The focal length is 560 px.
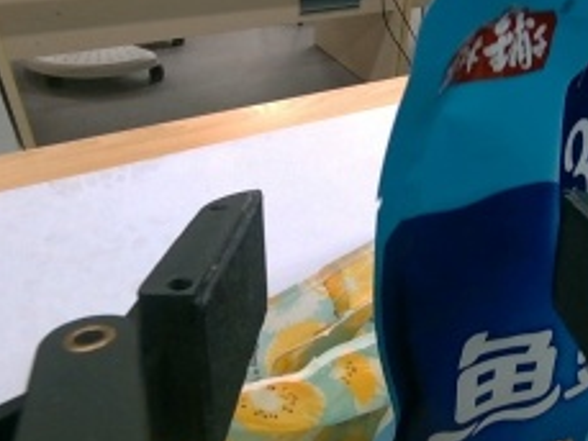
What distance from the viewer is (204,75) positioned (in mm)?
2067

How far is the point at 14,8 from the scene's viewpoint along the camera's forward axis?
1.330 meters

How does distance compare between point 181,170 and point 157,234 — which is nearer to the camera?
point 157,234

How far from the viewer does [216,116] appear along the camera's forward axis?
0.618 m

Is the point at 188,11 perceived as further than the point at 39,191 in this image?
Yes

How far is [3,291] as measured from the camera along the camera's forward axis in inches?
15.14

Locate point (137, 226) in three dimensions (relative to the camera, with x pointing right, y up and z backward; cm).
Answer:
(-11.7, -0.4, -43.6)

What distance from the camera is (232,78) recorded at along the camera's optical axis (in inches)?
80.67

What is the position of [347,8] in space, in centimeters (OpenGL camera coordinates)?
(16.8, 65.3, -168.6)

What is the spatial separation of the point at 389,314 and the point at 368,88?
1.881ft

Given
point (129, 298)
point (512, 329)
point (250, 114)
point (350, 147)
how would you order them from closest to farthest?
point (512, 329) → point (129, 298) → point (350, 147) → point (250, 114)

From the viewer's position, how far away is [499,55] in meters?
0.098

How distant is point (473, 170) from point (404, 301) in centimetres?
3.6

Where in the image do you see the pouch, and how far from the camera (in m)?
(584, 149), 0.128 m

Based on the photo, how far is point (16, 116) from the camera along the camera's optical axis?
144.9cm

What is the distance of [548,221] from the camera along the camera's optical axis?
12.1cm

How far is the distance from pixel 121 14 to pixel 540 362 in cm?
148.4

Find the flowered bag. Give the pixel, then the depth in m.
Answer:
[309,383], 0.234 m
